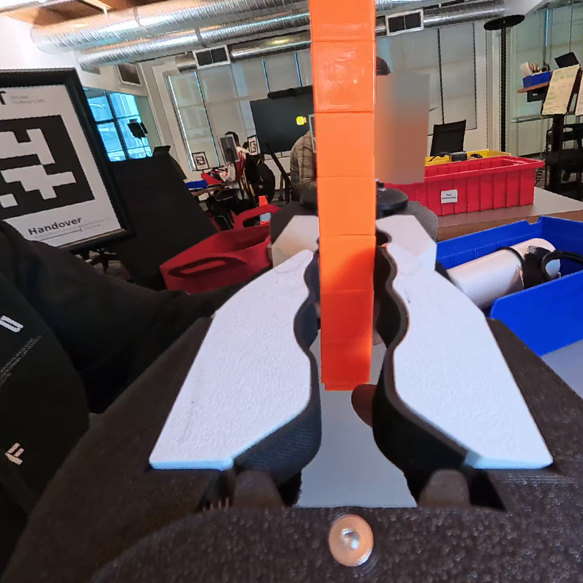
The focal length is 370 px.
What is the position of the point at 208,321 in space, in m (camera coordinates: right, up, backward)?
(-0.019, -0.007, -0.099)

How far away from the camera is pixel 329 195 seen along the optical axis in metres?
0.12

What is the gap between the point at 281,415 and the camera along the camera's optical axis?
0.237ft

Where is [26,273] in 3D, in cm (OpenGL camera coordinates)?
(-26.1, 2.0, -43.1)

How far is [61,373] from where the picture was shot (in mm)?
412

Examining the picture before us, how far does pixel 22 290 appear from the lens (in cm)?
42.4

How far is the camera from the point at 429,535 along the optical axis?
0.05 metres

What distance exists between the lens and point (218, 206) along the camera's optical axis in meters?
4.53

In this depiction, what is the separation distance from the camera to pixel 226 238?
4.345ft

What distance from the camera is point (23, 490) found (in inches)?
13.25

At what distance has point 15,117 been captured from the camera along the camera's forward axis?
68.7 cm

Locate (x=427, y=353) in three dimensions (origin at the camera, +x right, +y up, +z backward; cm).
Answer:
(3.1, -1.4, -8.0)
